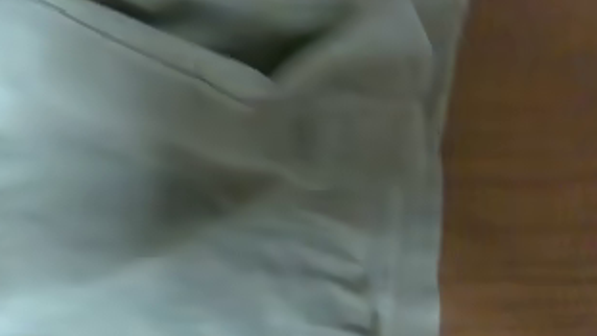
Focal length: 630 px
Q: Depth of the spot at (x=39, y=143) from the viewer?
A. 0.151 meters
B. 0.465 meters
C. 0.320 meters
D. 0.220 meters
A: A
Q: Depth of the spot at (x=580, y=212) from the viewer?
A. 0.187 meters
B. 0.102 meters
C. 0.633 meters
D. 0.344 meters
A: A
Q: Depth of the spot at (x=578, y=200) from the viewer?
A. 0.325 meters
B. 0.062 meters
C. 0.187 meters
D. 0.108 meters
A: C
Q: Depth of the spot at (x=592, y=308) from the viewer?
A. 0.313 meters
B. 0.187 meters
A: B
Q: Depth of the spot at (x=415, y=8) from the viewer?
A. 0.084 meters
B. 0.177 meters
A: B
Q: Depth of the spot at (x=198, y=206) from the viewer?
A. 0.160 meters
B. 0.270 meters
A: A
